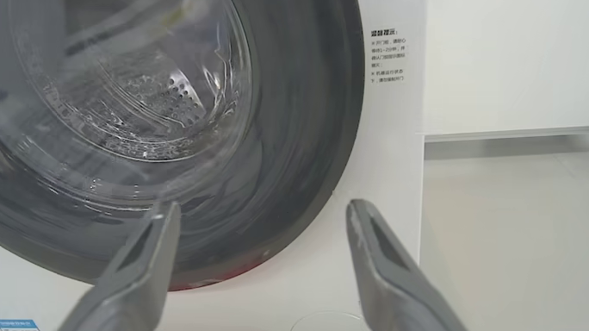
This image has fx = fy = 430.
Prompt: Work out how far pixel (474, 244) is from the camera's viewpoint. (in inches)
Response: 32.0 in

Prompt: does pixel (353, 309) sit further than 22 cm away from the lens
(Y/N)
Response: Y

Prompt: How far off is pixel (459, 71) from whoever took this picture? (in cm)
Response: 96.5 cm

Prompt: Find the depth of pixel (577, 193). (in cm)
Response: 92.2 cm

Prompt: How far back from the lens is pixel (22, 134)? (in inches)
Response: 18.0 in

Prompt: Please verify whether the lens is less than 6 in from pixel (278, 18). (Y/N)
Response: N

